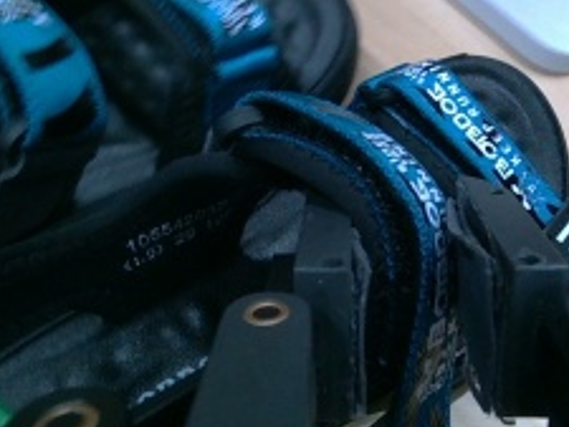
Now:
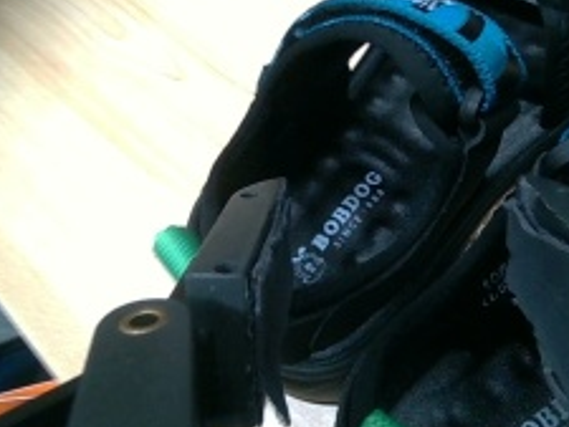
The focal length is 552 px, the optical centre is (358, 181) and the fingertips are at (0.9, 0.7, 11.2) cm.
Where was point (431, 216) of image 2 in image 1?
out of view
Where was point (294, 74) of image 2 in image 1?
out of view
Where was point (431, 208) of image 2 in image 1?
out of view
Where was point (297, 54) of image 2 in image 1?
out of view
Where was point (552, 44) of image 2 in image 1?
[175, 94]
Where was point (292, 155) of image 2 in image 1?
out of view
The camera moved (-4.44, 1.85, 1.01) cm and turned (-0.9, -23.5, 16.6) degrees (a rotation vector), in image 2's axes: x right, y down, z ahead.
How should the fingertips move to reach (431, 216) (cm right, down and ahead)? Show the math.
Match in image 1: out of view, so can't triangulate
Depth by eye ≈ 12.4 cm
Right of the camera = (x - centre x) * depth / focal length = (431 - 358) * 12.4 / 552 = 1.6 cm
Down from the camera = (y - centre y) * depth / focal length = (216 - 181) * 12.4 / 552 = 0.8 cm
From the fingertips = (right, down, depth) - fingertips = (1.6, 0.8, 12.4) - (0.9, 0.7, 11.2) = (0.7, 0.1, 1.2) cm
Between the fingers? maybe
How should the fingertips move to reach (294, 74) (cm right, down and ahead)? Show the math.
Match in image 1: out of view, so can't triangulate
Depth by eye ≈ 14.8 cm
Right of the camera = (x - centre x) * depth / focal length = (294 - 358) * 14.8 / 552 = -1.7 cm
Down from the camera = (y - centre y) * depth / focal length = (74 - 181) * 14.8 / 552 = -2.9 cm
From the fingertips = (right, down, depth) - fingertips = (-1.7, -2.9, 14.8) - (0.9, 0.7, 11.2) = (-2.6, -3.6, 3.6) cm
Between the fingers? no
